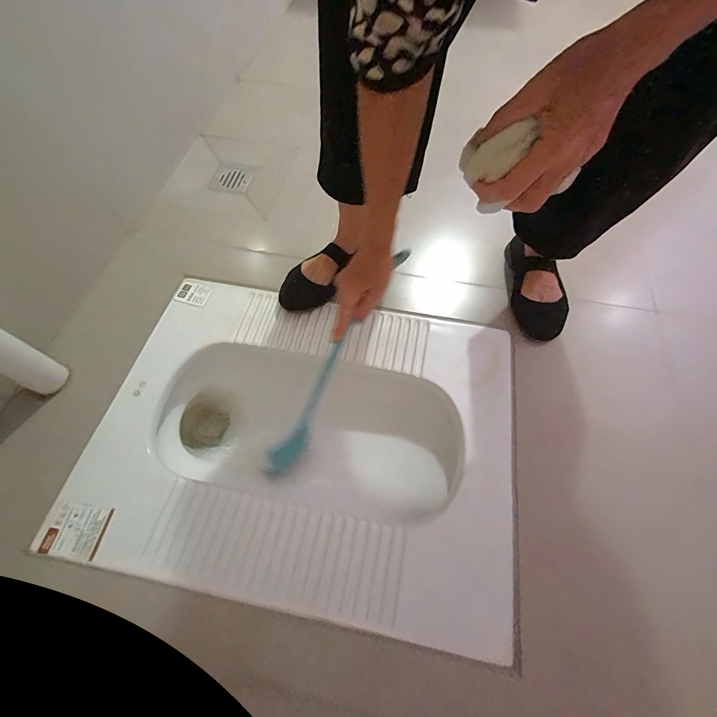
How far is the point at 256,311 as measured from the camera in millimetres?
586

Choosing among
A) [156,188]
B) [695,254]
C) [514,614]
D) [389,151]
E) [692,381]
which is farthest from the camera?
[695,254]

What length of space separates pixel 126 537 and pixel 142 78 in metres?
0.890

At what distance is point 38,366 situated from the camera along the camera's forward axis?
53.0 cm

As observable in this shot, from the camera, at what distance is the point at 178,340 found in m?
0.555

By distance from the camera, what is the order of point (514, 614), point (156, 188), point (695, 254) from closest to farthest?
1. point (514, 614)
2. point (156, 188)
3. point (695, 254)

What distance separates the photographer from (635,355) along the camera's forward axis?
3.023 feet

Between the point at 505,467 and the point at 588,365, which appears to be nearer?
the point at 505,467

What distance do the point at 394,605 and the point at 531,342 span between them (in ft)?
1.392

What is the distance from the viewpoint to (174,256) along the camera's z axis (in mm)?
773

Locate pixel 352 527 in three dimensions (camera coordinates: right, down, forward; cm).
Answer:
(-0.8, 22.0, 43.5)

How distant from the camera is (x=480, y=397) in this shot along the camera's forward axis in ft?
1.676

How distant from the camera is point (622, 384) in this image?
90.9 centimetres

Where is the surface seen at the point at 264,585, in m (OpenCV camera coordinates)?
(-0.111, 0.268, 0.396)

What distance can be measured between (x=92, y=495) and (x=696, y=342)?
127.8cm

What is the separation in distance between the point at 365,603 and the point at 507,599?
168 millimetres

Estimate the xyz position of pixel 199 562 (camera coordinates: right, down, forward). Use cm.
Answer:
(-19.6, 25.1, 41.3)

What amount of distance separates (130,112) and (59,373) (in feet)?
1.791

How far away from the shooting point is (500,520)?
1.421 ft

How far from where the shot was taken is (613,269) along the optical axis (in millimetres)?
1024

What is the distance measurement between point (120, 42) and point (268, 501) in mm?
909

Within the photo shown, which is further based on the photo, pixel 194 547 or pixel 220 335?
pixel 220 335
